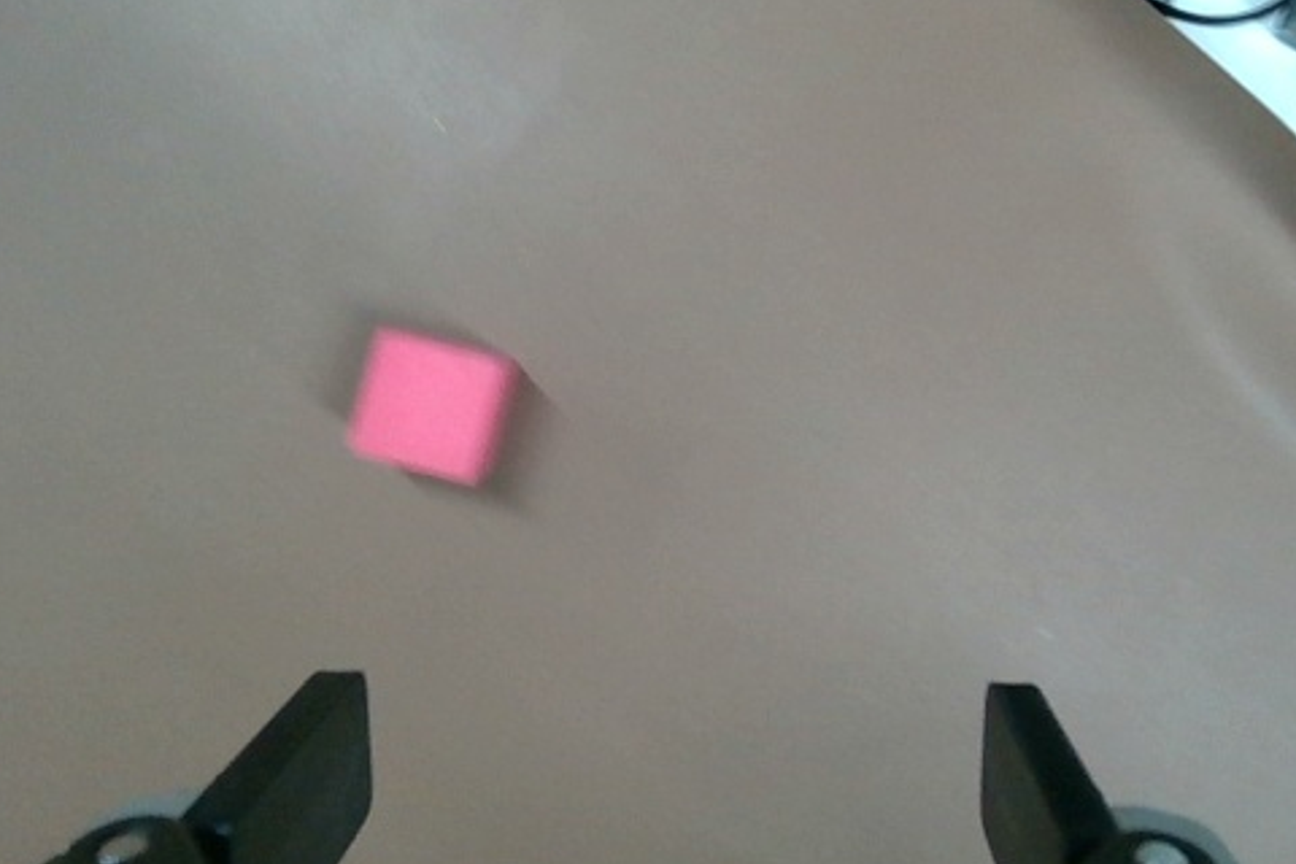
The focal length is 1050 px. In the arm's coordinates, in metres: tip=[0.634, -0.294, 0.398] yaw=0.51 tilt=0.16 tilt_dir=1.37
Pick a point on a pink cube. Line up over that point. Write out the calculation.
Pink cube: at (430, 406)
Going straight down, the gripper lands at: (648, 485)
Gap right in the picture: about -0.104 m
Gap up in the picture: about 0.046 m
Picture right, in the arm's axes = (cos(yaw), sin(yaw)) = (cos(0.51), sin(0.51)) = (0.873, 0.488)
Picture up, in the arm's axes = (-sin(yaw), cos(yaw)) = (-0.488, 0.873)
Move = gap right * picture right + gap up * picture up = -0.104 * (0.873, 0.488) + 0.046 * (-0.488, 0.873) = (-0.113, -0.011) m
Target = tip + move = (0.634, -0.294) + (-0.113, -0.011) = (0.521, -0.305) m
Length of the move = sqrt((-0.113)^2 + (-0.011)^2) = 0.114 m
Lined up before the move (within 0.02 m)? 0.114 >= 0.02, so no
